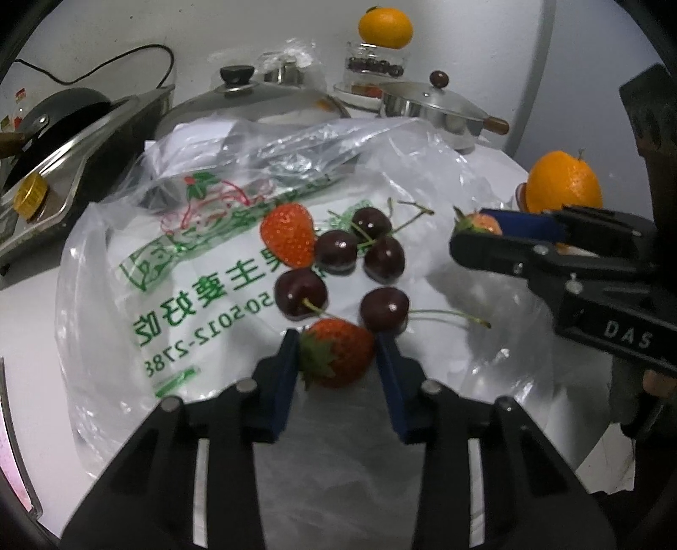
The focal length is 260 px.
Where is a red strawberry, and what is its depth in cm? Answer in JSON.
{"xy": [287, 233], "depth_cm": 14.9}
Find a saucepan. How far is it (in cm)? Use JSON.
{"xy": [461, 121], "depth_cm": 25.9}
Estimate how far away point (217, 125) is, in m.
0.154
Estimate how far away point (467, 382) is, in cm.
12.2
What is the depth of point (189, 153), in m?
0.141
